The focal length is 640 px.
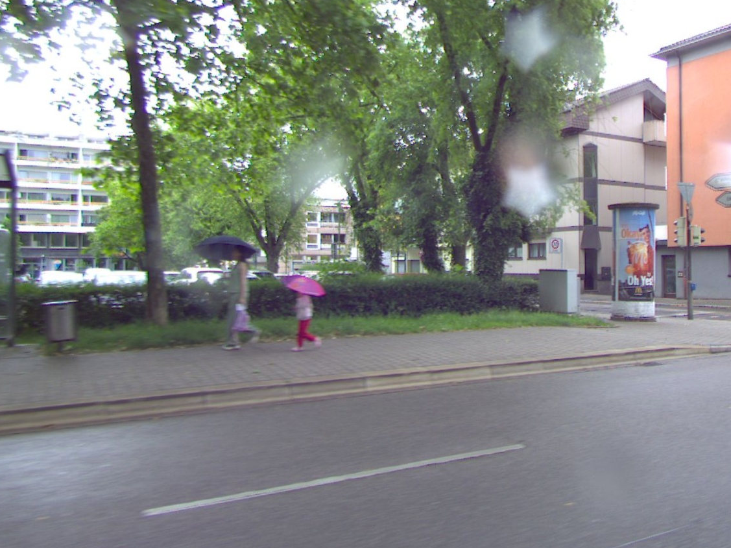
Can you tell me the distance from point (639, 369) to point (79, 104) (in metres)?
12.6

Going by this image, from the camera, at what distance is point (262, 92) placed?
15.1 m

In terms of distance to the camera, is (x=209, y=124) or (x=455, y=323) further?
(x=209, y=124)

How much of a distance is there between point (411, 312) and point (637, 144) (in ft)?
95.7

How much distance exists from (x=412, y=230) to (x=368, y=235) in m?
7.89

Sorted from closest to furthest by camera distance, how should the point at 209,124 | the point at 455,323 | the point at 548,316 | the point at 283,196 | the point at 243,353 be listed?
the point at 243,353
the point at 455,323
the point at 548,316
the point at 209,124
the point at 283,196

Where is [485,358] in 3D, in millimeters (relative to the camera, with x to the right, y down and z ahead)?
(1775, 1198, 9309)

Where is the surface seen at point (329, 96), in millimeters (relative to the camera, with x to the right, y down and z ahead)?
(-774, -3769, 14168)

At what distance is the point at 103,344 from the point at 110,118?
587 centimetres

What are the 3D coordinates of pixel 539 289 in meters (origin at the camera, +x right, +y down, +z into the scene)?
(4.89, 0.42, 17.54)

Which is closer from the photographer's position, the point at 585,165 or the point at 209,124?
the point at 209,124

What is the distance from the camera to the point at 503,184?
16730mm

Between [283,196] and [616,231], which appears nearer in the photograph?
[616,231]

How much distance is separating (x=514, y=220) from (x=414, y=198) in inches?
180

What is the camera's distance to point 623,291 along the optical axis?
57.0 feet

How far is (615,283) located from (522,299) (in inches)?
105

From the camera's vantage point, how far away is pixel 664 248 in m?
31.2

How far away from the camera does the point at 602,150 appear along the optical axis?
123ft

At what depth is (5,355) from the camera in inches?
371

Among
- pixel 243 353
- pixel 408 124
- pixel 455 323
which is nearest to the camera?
pixel 243 353

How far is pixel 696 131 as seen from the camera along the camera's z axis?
28907 millimetres

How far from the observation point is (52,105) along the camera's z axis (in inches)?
575

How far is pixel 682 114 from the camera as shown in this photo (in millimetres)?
29507
